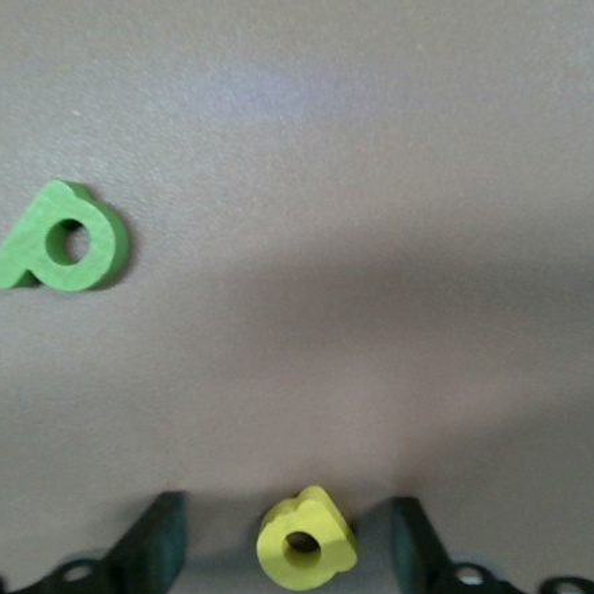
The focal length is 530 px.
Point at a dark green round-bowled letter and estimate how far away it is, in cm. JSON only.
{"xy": [59, 243], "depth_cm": 13.5}
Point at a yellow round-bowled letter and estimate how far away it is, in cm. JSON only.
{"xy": [307, 545], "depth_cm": 15.2}
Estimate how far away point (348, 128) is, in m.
0.132
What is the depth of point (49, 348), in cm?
14.3
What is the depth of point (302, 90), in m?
0.130
